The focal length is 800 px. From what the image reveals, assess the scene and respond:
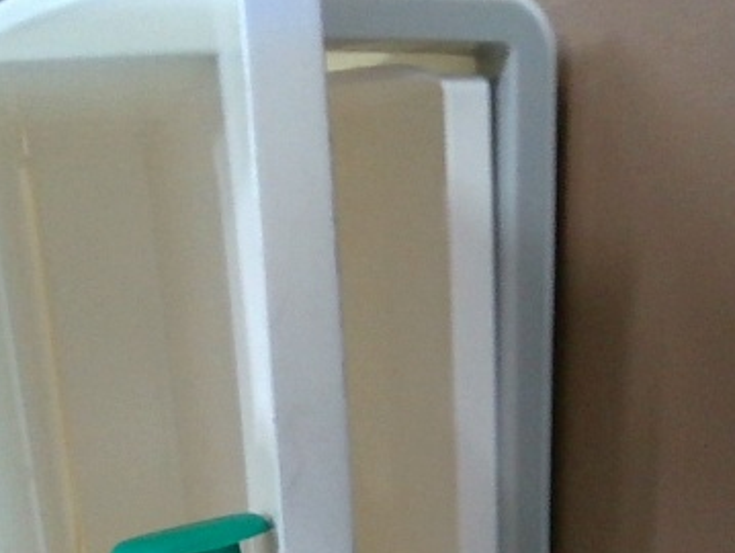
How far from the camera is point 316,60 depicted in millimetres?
121

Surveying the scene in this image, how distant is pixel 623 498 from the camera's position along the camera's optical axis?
194 millimetres

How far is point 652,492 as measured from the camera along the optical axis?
0.183m

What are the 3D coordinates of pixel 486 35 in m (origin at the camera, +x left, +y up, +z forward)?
(-0.029, 0.058, 0.200)

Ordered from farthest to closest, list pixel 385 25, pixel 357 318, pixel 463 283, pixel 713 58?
pixel 357 318 → pixel 463 283 → pixel 385 25 → pixel 713 58

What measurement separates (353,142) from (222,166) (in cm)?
4.6

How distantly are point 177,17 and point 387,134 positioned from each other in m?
0.105

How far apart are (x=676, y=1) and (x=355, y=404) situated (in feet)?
0.584

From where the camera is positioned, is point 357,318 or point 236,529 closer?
point 236,529

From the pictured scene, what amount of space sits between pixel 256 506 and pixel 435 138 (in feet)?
0.351

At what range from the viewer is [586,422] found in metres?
0.209

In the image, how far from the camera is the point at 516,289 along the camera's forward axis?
8.33 inches

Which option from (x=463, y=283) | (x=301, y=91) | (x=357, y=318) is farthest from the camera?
(x=357, y=318)

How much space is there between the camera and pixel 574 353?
0.701ft

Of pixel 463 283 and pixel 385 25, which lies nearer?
pixel 385 25

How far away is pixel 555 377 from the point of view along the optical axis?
0.733ft

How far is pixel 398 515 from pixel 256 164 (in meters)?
0.187

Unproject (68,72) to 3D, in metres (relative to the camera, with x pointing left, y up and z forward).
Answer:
(0.072, 0.049, 0.198)

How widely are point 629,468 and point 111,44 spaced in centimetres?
15.3

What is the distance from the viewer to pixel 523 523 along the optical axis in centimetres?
21.9

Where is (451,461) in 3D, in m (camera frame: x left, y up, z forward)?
(-0.024, -0.053, 0.224)

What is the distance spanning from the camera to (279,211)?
121mm

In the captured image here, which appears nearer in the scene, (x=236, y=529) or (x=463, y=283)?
(x=236, y=529)
